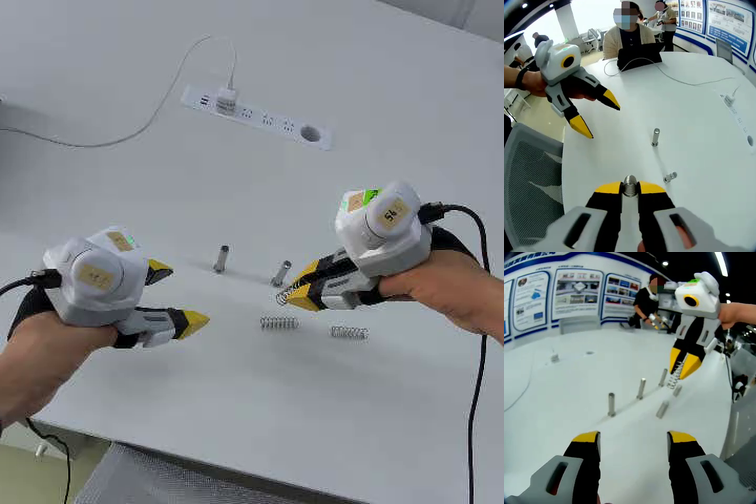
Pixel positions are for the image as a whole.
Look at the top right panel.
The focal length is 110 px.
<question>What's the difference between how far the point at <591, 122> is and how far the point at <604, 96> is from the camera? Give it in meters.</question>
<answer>0.105 m</answer>
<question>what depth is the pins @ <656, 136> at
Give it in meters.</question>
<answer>0.215 m</answer>
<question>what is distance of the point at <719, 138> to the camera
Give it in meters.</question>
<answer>0.230 m</answer>
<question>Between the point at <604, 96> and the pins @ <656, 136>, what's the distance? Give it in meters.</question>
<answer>0.129 m</answer>
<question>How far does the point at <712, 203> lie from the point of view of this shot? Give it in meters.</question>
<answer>0.147 m</answer>
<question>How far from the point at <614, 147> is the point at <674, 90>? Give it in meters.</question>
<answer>0.281 m</answer>
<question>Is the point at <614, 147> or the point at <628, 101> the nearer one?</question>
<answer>the point at <614, 147></answer>
